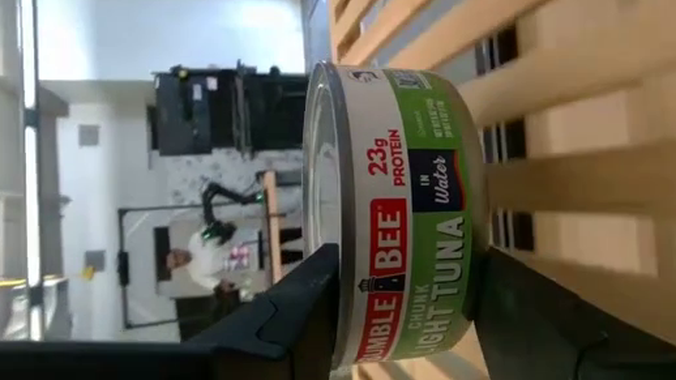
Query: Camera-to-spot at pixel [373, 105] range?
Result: 90 mm
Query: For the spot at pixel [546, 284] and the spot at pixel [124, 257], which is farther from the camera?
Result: the spot at pixel [124, 257]
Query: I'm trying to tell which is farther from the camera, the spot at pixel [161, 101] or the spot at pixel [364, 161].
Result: the spot at pixel [161, 101]
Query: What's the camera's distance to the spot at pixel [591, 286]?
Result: 100 mm
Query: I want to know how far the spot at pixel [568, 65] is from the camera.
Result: 98 mm
